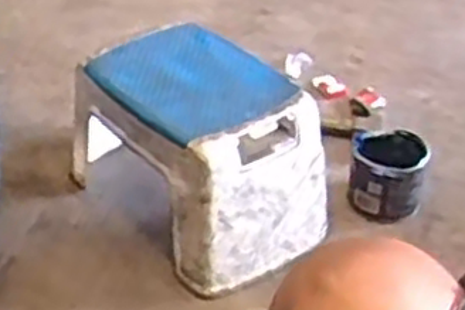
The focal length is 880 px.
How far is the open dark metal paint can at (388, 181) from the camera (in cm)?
122.1
